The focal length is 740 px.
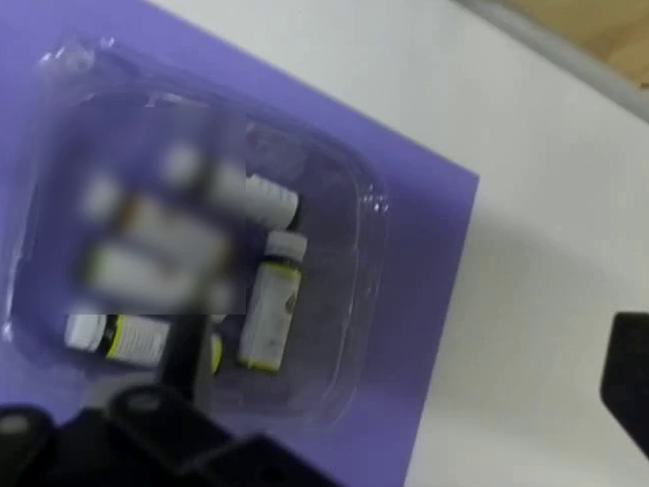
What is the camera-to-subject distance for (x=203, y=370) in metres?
0.132

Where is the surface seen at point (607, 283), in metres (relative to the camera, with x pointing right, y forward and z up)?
(0.210, 0.569, -0.030)

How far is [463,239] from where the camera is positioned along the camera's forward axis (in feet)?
1.631

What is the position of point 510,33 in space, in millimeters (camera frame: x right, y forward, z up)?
(131, 538, 149)

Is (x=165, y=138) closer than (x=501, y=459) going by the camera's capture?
Yes

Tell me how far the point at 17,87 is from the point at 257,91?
13.2 centimetres

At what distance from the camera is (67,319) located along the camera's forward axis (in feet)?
1.175

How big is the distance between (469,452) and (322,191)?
7.88 inches

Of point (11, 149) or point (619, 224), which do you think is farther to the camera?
point (619, 224)

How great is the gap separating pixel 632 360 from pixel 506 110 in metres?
0.397

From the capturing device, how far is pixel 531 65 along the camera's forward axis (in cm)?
54.5

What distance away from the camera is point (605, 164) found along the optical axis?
22.79 inches

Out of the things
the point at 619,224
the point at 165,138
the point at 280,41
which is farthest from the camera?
the point at 619,224

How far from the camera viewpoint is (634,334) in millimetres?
154

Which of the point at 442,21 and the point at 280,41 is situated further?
the point at 442,21

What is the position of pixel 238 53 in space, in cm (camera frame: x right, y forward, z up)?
(-4.9, 41.9, 10.8)

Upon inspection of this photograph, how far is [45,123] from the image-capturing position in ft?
1.180

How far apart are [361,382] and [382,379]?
0.62 inches

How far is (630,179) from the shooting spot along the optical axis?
592 mm

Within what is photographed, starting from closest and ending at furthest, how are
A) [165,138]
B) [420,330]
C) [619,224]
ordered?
[165,138]
[420,330]
[619,224]

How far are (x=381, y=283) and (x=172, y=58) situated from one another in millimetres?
183

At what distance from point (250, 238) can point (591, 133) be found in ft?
0.991

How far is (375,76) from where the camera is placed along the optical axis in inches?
18.49
